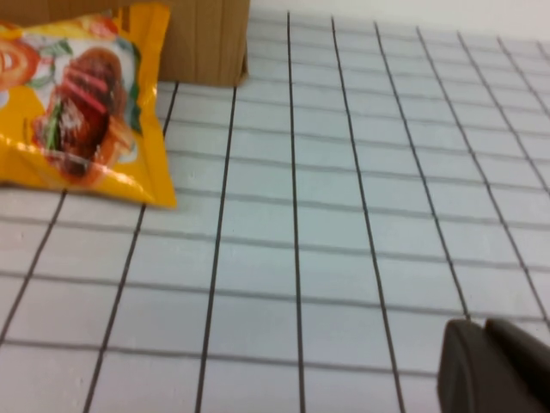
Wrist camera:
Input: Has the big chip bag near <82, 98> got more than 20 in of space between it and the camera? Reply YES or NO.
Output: NO
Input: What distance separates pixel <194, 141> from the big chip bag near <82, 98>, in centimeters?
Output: About 10 cm
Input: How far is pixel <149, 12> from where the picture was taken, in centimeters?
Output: About 36 cm
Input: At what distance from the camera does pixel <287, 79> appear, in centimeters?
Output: About 46 cm
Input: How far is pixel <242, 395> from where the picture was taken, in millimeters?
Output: About 242 mm
